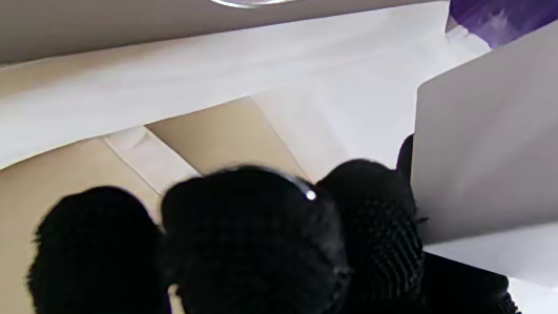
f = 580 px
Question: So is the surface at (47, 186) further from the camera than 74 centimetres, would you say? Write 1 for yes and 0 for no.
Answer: 0

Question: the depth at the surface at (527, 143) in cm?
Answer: ~8.7 centimetres

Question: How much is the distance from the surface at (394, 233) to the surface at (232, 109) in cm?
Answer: ~41.4 centimetres

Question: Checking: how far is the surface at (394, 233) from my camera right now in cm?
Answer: ~8.9 centimetres

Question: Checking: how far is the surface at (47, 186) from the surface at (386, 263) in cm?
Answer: ~37.3 centimetres

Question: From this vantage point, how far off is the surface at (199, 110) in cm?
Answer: ~48.7 centimetres

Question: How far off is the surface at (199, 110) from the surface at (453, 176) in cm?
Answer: ~40.2 centimetres

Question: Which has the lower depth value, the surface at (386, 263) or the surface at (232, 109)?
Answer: the surface at (386, 263)

